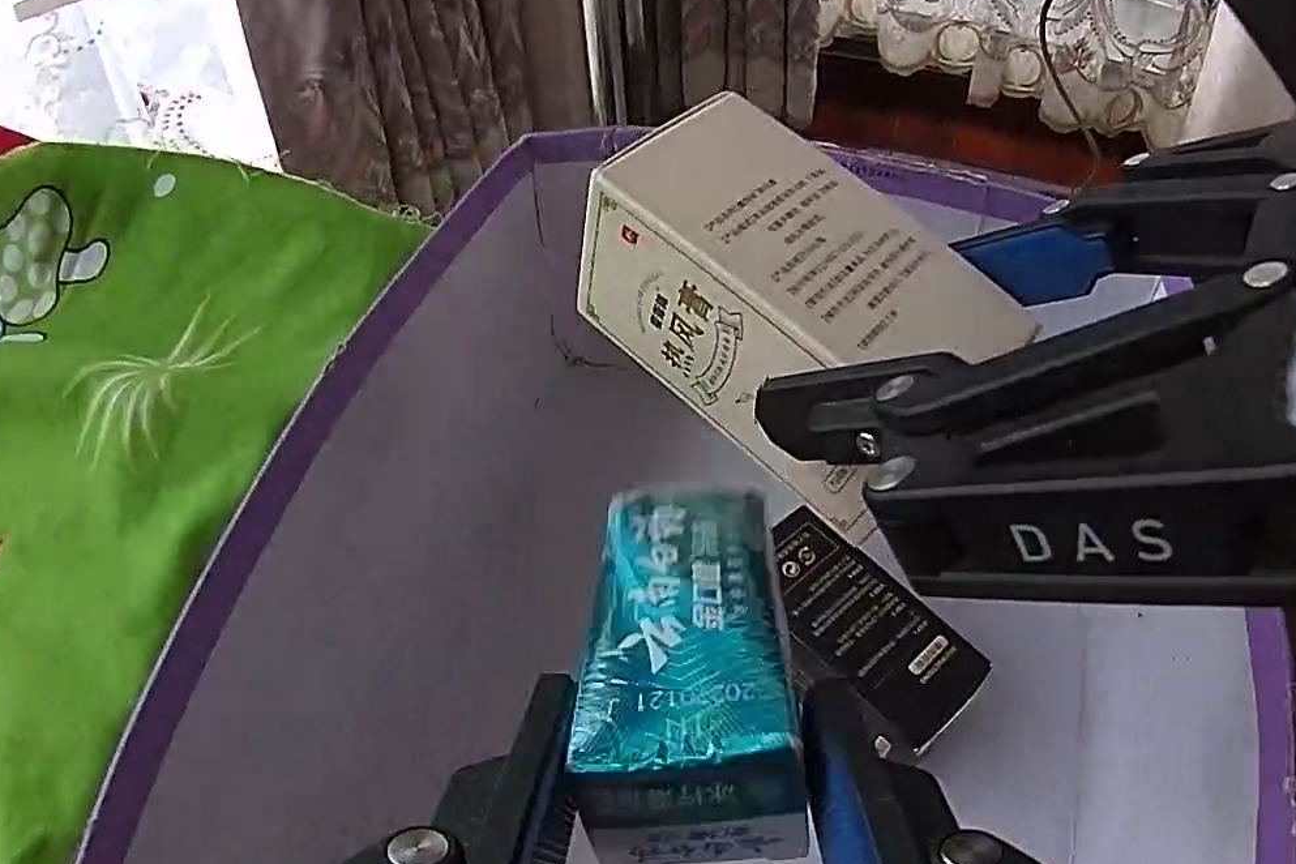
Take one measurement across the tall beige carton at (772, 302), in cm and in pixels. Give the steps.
Physical size ≈ 6.3 cm
Edges: (689, 402), (868, 188)
Size in pixels = √((868 − 689)² + (402 − 188)²) = 279 px
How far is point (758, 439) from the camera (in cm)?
17.4
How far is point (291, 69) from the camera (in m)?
0.734
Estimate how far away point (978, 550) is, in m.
0.096
